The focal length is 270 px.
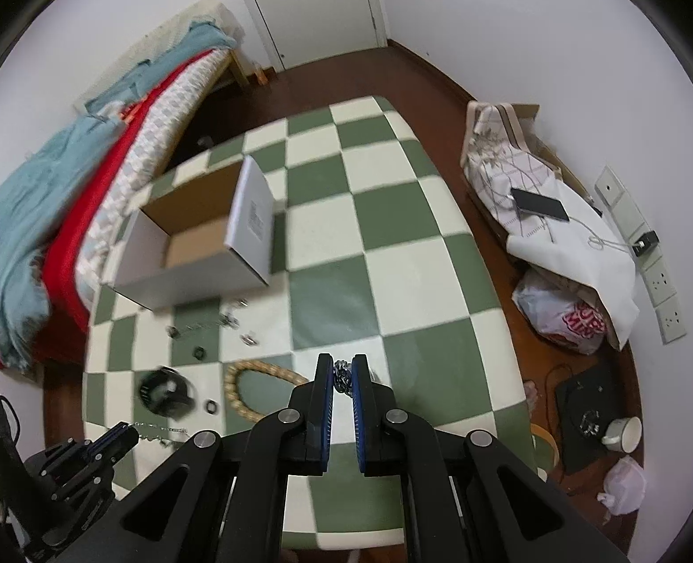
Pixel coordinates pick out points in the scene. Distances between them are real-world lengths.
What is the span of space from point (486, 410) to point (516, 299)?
1.775 feet

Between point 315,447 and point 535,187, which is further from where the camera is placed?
point 535,187

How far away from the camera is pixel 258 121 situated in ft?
4.300

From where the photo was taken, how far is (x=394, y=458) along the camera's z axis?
60 millimetres

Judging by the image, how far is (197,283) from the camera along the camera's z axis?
23.7 cm

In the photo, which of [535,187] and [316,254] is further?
[535,187]

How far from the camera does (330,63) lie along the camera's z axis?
1.588 metres

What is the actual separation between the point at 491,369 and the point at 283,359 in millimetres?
173

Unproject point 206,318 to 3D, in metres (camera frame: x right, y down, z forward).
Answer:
(-0.147, 0.038, 0.259)

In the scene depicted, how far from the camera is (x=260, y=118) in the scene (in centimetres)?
132.5

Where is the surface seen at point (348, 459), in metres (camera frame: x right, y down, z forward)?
(0.002, 0.136, 0.178)

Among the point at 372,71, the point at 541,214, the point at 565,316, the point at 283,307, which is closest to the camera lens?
the point at 283,307

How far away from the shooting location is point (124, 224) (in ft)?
1.313

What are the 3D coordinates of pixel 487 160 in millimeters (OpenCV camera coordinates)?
(359, -311, 580)

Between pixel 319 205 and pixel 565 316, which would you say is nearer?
pixel 319 205

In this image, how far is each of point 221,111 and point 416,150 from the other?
6.366 feet

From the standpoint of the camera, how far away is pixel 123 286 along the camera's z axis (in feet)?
0.727

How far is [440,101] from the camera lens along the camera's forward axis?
109.5 centimetres

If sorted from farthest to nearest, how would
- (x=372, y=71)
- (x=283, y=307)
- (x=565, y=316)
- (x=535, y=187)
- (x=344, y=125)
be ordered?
(x=372, y=71) > (x=535, y=187) > (x=565, y=316) > (x=344, y=125) > (x=283, y=307)

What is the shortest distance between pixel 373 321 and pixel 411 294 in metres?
0.040

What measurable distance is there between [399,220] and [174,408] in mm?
298

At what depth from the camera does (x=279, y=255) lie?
0.274 m

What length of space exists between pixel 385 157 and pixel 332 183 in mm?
74
